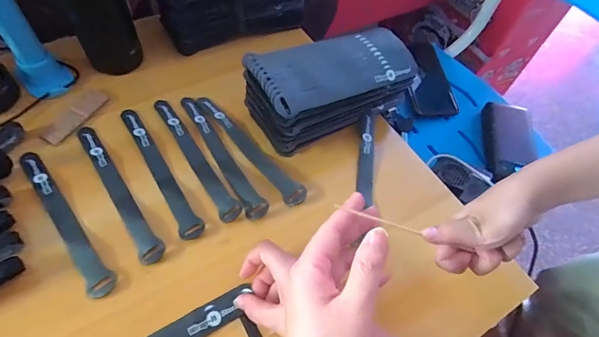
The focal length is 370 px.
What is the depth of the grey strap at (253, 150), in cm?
46.5
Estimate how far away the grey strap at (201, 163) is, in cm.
45.1
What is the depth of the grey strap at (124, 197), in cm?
41.9
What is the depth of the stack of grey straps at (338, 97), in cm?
46.9
